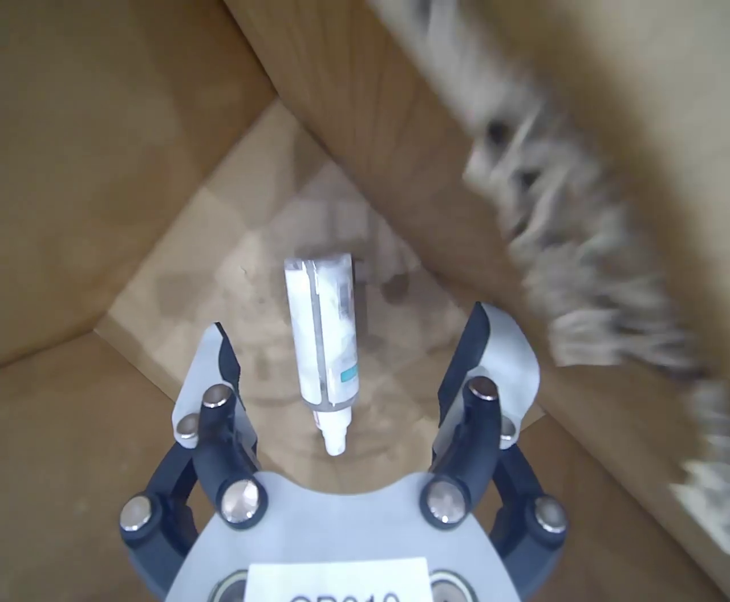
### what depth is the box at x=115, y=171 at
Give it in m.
0.10 m.

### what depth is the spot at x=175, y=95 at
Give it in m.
0.10 m.

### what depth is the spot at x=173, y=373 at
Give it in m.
0.21 m.

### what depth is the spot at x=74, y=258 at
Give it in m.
0.12 m.

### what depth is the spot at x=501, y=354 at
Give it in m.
0.09 m.

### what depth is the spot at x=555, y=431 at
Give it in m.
0.20 m.

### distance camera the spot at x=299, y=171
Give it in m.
0.16 m.

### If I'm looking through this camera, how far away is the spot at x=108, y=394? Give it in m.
0.18 m.

